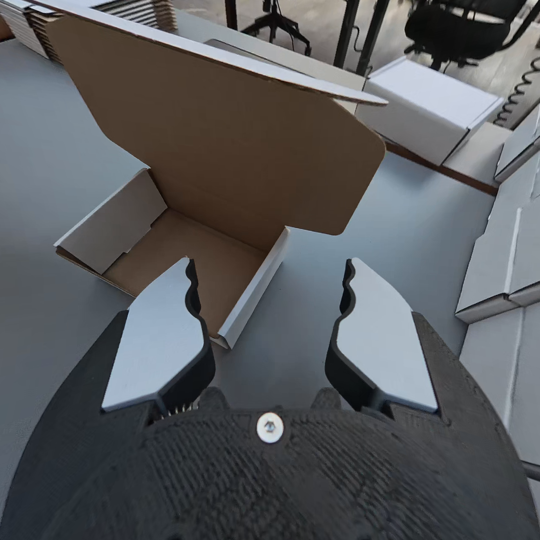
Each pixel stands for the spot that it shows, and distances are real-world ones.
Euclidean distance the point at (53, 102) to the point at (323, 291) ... 0.490 meters.
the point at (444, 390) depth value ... 0.061 meters.
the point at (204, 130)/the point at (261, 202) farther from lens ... The point at (261, 202).
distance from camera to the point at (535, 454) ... 0.113 meters.
